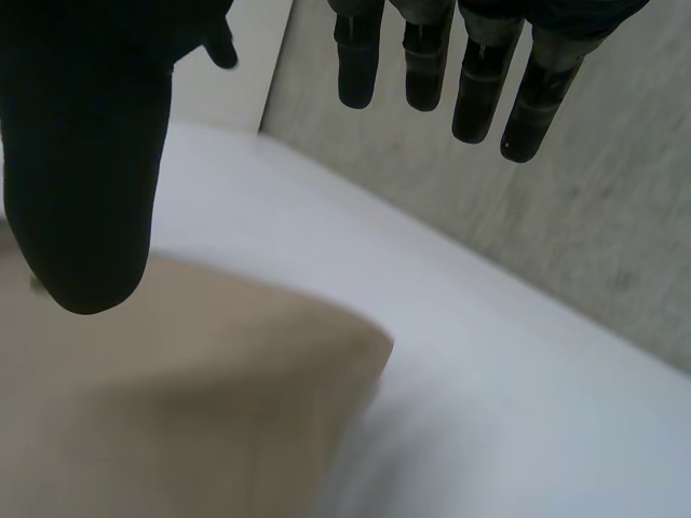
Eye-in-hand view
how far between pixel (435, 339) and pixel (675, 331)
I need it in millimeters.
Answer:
roughly 382 millimeters
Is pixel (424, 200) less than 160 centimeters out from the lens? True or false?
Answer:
True
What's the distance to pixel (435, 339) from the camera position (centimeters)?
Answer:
The depth is 39.5 centimeters.
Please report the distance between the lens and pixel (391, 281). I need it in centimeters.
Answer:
About 47.9 centimeters from the camera.
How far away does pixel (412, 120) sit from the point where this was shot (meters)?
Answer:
It's roughly 0.756 meters from the lens.
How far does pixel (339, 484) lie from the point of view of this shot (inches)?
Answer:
Somewhere near 8.9 inches.
